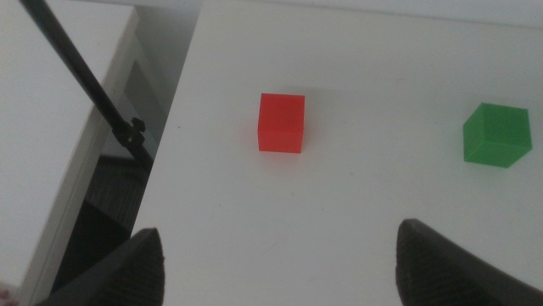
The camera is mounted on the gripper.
If I'm looking through this camera, how far away is the thin black rod? Round it. Answer in a sentence. The thin black rod sits about 41 cm away.
What width must the gripper clear to close on the red cube near (280, 123)? Round it. Tell me briefly. About 5 cm across.
The red cube near (280, 123) is how far from the camera? Round it. Tell me briefly. 41 cm.
Find the depth of the green cube near (496, 134). Round it. Answer in a sentence. It's about 41 cm away.
